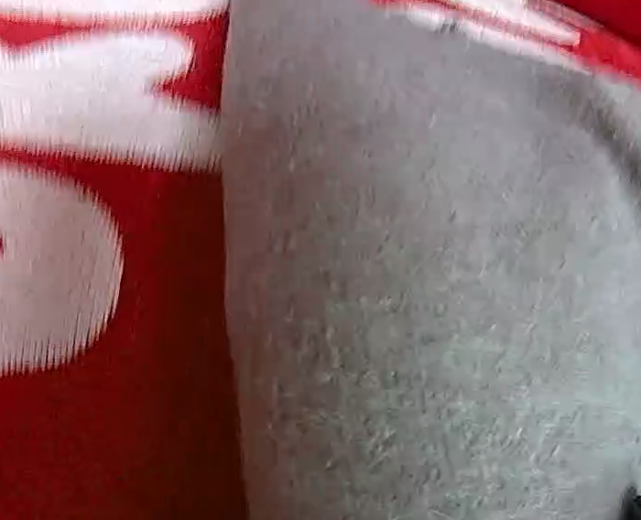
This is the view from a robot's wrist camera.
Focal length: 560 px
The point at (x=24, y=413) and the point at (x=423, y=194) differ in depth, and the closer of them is the point at (x=24, y=413).
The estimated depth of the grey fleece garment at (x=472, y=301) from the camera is 122 mm.
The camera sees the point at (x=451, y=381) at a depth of 110 mm.
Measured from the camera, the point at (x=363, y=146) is 143 mm away.
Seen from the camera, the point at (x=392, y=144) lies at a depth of 146 mm.
